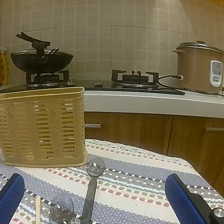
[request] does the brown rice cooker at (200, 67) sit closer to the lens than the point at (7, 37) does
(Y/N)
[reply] Y
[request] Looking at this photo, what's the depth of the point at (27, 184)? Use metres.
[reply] 0.258 metres
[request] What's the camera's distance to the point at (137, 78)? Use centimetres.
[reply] 75.4 centimetres
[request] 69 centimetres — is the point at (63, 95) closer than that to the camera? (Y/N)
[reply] Y
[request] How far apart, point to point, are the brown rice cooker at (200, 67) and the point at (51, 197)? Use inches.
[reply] 31.1 inches
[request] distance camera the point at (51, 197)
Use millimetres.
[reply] 233 millimetres
